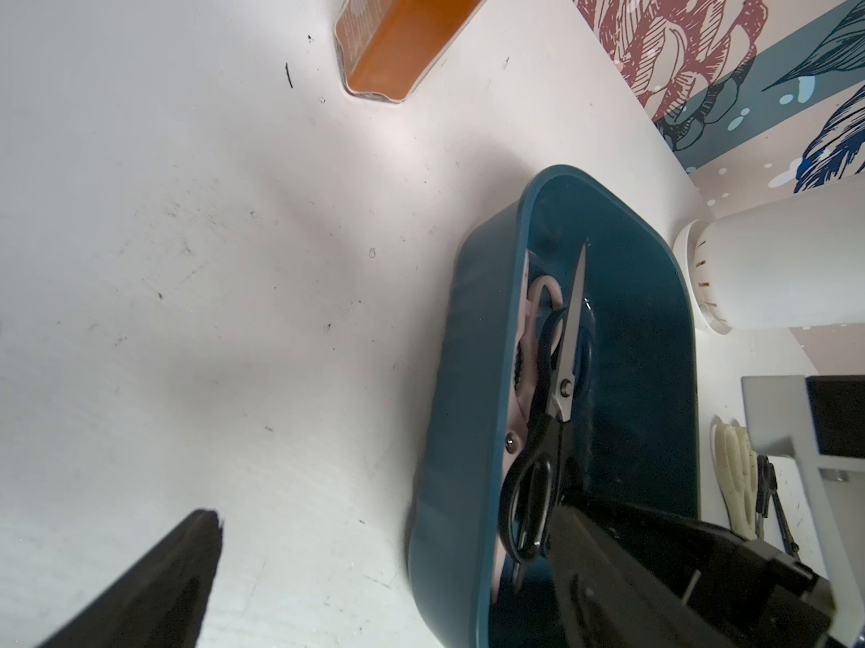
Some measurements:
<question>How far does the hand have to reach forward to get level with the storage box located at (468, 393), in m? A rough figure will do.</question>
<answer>0.07 meters.</answer>
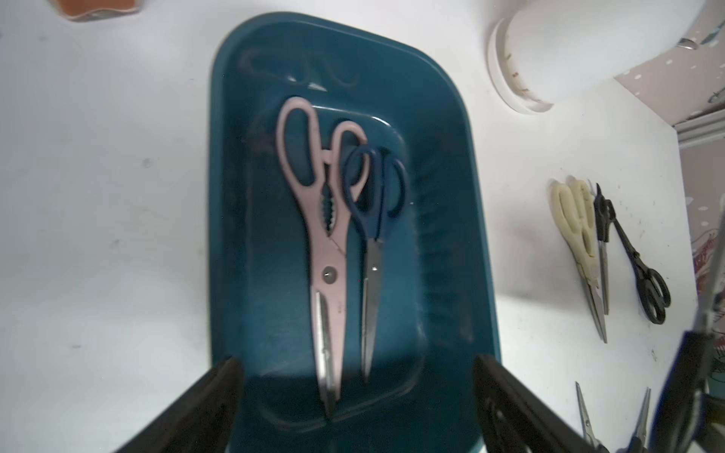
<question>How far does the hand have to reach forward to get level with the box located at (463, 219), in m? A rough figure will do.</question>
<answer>0.10 meters.</answer>
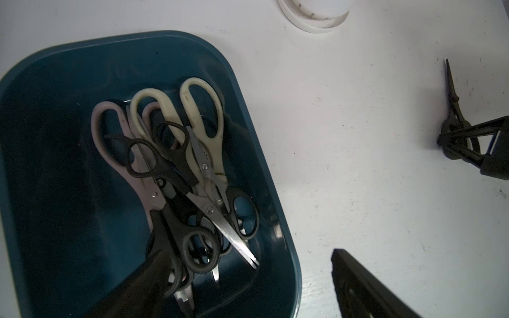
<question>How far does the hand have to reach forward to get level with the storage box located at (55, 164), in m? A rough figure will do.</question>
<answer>0.06 meters.</answer>
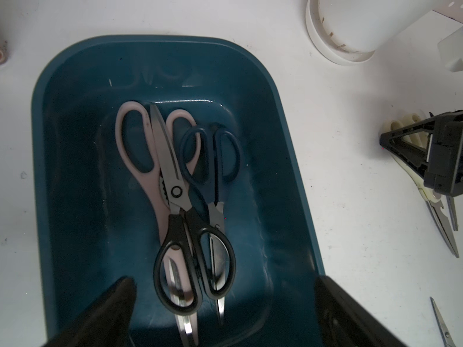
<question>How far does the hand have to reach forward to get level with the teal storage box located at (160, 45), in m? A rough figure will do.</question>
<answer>0.11 meters.</answer>
